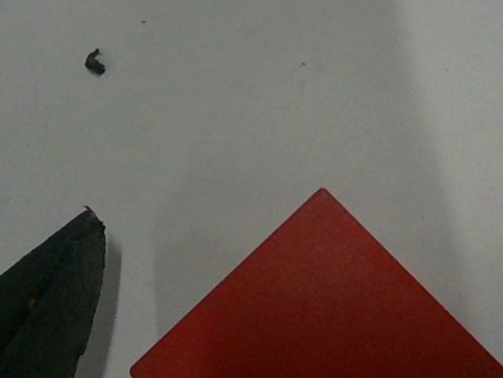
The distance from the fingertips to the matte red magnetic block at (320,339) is 23 mm.
